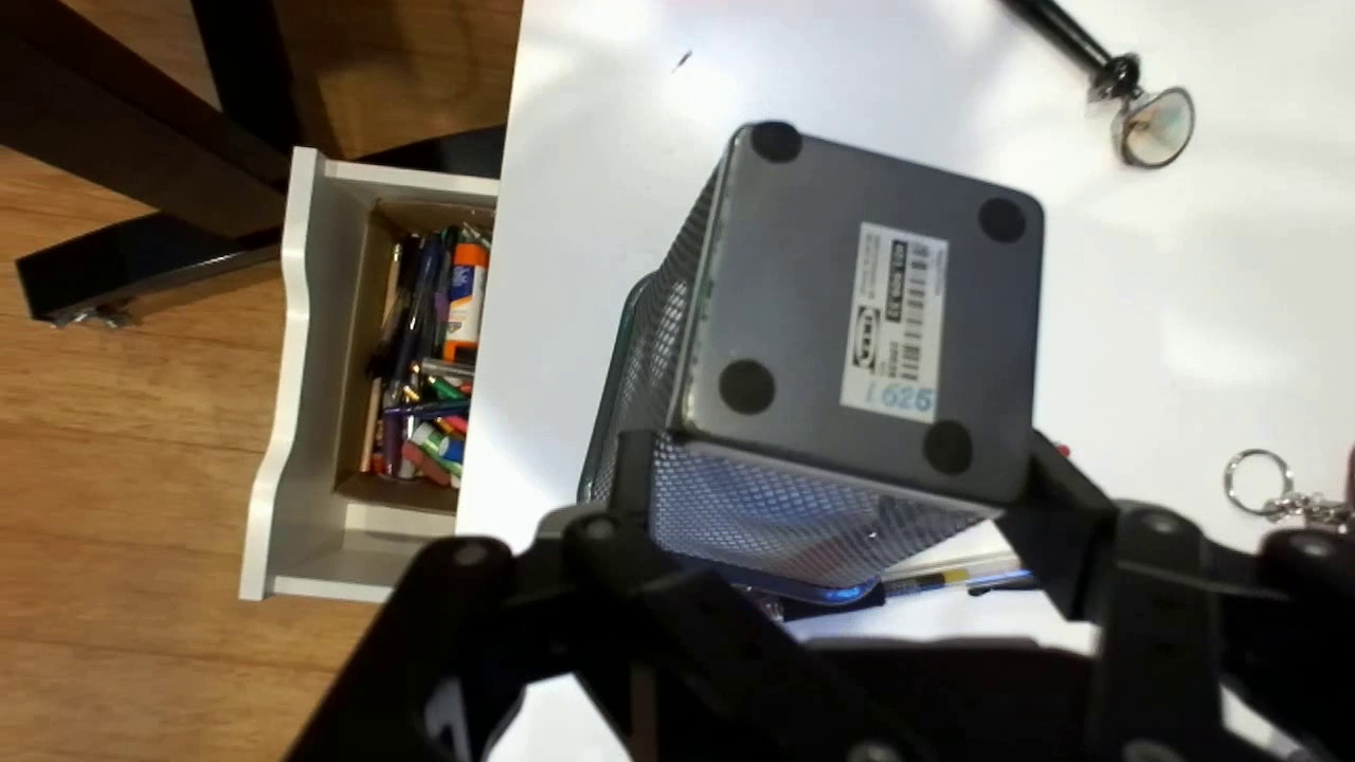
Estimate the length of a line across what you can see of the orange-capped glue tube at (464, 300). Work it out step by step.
Actual size ≈ 8.7 cm
Opposite edges: (459, 348), (472, 243)
Size in the image = √((472 - 459)² + (348 - 243)²) = 106 px
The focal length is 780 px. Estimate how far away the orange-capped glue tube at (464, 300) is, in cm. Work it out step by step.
Distance from the camera = focal length × actual size / size in the image = 780 × 8.7 / 106 = 64.0 cm
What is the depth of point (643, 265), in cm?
30.4
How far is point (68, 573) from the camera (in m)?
1.028
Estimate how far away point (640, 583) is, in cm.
10.0
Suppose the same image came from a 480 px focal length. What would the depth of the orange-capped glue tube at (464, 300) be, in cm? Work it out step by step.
Distance from the camera = focal length × actual size / size in the image = 480 × 8.7 / 106 = 39.4 cm
